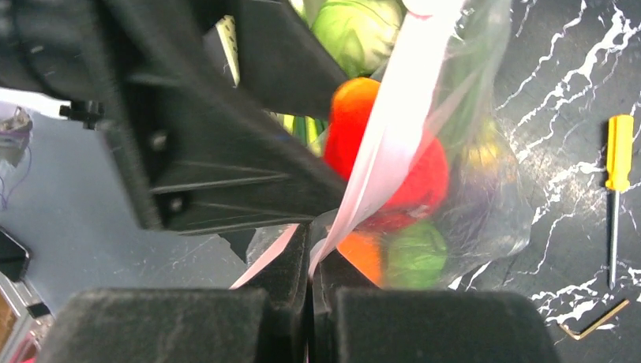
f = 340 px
point (x=25, y=321) camera range = 63.6 cm.
estimated depth of point (x=203, y=267) = 50.5 cm.
Euclidean distance point (x=84, y=69) to point (x=607, y=226) = 42.8 cm.
